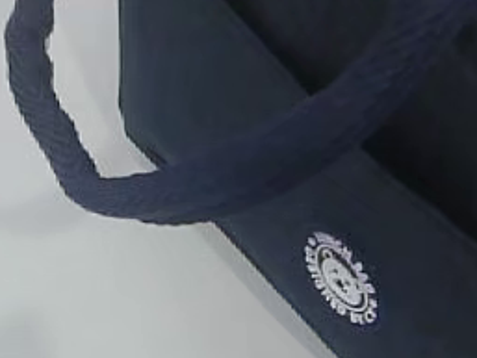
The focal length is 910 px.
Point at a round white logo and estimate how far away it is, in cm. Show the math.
Location: (342, 281)
Edges: (310, 237), (373, 322)
Size in pixels = sqrt((373 - 310)^2 + (322 - 237)^2) = 106 px
True size: about 3.3 cm
Depth = focal length * true size / size in pixels = 910 * 3.3 / 106 = 28.3 cm
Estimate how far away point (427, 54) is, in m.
0.18
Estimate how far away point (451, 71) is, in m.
0.20
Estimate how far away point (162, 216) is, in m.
0.20
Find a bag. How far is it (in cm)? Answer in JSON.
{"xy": [444, 56], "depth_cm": 19.5}
